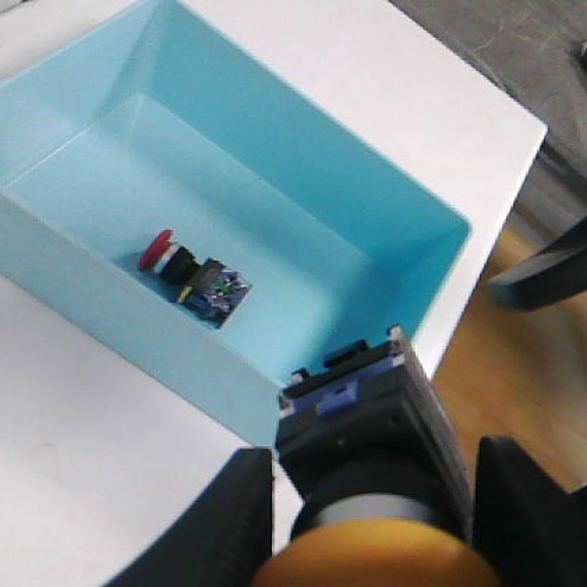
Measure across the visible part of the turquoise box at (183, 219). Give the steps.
Real span ≈ 24.7 cm
Edges: (94, 335), (287, 86)
Apparent span = √((287 − 94)² + (335 − 86)²) = 315 px
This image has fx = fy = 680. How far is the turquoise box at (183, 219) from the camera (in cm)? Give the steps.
Depth = focal length × real span / apparent span = 680 × 24.7 / 315 = 53.3 cm
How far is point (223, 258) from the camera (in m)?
0.556
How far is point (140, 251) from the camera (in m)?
0.516
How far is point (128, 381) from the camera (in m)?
0.466
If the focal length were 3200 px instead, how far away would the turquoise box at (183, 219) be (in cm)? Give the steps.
Depth = focal length × real span / apparent span = 3200 × 24.7 / 315 = 250.9 cm
